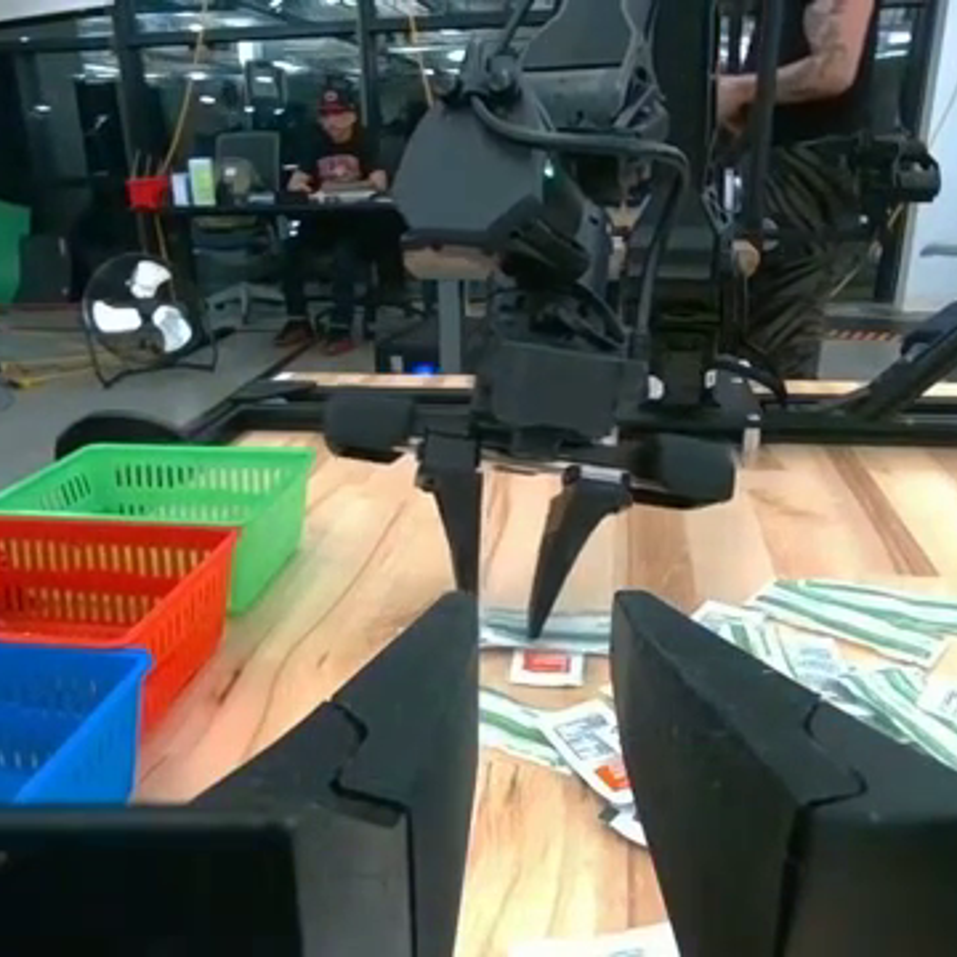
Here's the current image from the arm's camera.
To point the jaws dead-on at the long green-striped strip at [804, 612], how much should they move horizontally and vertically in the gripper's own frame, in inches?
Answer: Right: 6.1 inches / down: 5.9 inches.
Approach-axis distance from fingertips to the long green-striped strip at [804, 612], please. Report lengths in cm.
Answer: 28.8 centimeters.
